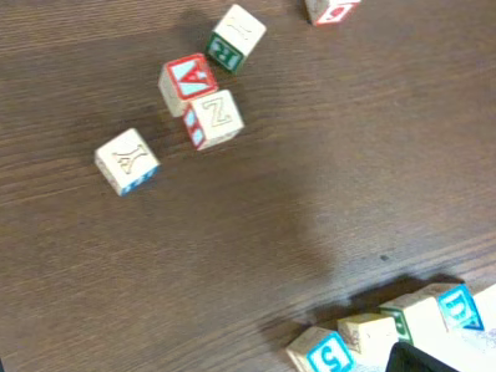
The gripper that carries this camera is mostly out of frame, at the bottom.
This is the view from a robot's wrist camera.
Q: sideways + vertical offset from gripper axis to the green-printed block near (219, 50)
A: 17 millimeters to the right, then 56 millimeters up.
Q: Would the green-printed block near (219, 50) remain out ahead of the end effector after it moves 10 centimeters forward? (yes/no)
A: Yes.
